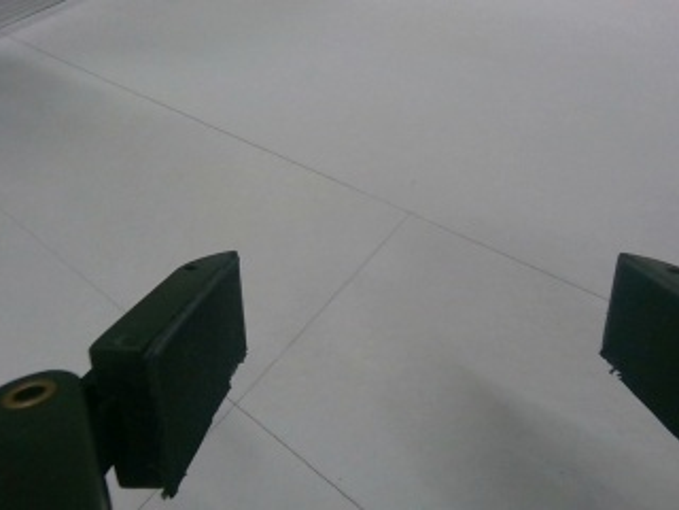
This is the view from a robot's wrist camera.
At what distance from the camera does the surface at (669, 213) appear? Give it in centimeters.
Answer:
It's 15.9 centimeters away.
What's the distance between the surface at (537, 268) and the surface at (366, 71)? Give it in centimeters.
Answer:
Around 15.5 centimeters.
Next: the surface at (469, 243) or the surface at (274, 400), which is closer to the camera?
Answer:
The surface at (274, 400) is nearer the lens.
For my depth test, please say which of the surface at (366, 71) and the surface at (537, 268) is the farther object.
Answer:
The surface at (366, 71) sits farther back.
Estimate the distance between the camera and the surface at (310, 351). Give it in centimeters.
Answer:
14.8 centimeters or so.
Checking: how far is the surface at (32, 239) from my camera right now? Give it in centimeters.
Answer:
The depth is 20.5 centimeters.
